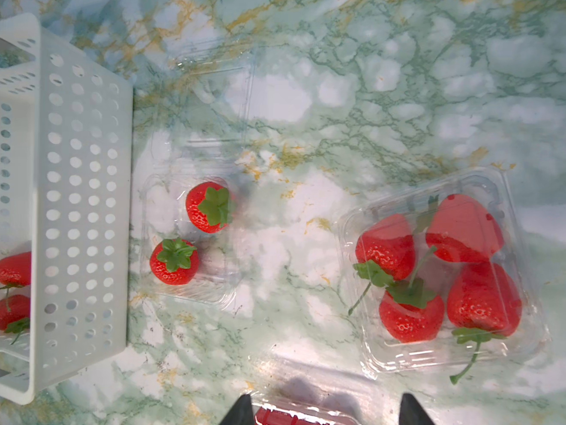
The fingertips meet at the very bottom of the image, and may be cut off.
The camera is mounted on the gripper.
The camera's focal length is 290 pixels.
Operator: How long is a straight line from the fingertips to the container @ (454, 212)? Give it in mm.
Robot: Around 124 millimeters, I'd say.
